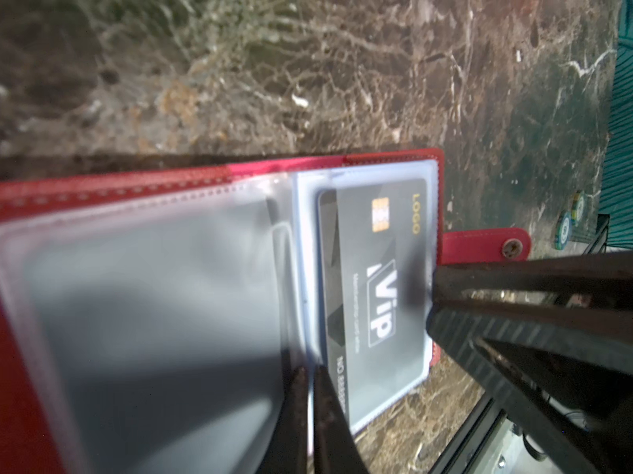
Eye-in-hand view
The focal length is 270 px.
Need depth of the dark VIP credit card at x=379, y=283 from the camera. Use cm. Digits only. 10.1
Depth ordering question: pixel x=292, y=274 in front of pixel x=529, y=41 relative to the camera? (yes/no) yes
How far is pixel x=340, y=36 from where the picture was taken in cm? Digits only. 9.0
